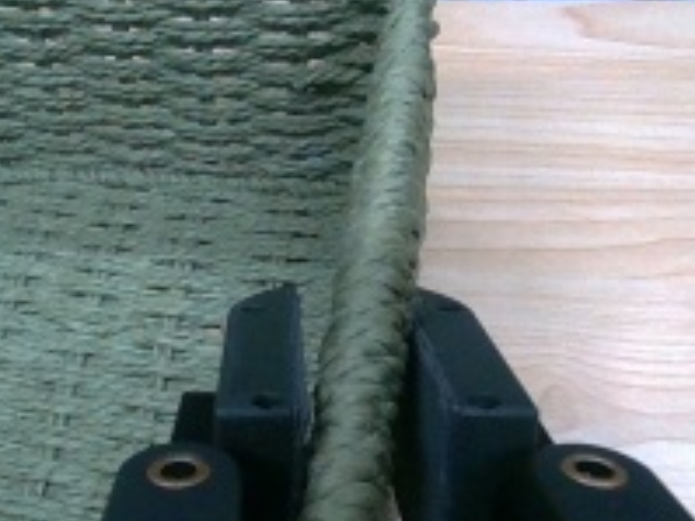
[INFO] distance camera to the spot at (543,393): 20 centimeters
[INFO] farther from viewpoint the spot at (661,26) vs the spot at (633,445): the spot at (661,26)
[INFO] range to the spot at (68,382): 20 centimeters
